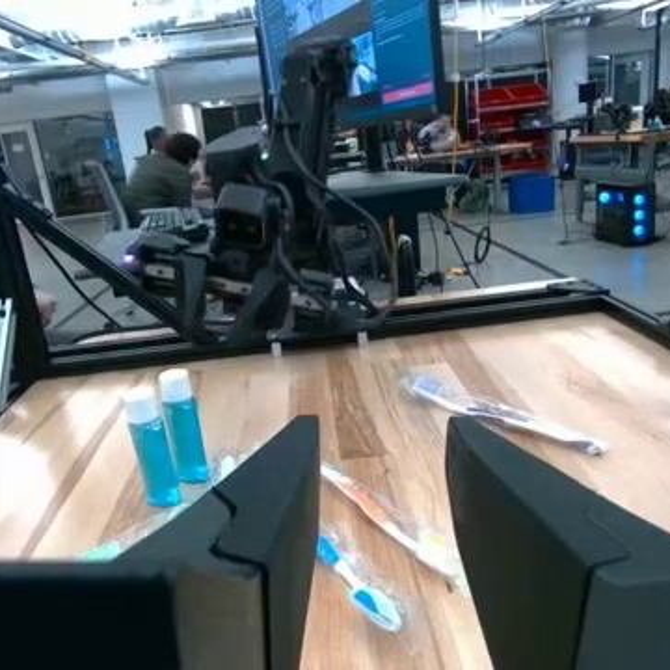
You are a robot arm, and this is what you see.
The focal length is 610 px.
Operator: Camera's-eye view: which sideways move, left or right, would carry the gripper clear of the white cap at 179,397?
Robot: right
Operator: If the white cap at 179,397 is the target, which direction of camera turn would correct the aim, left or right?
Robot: left
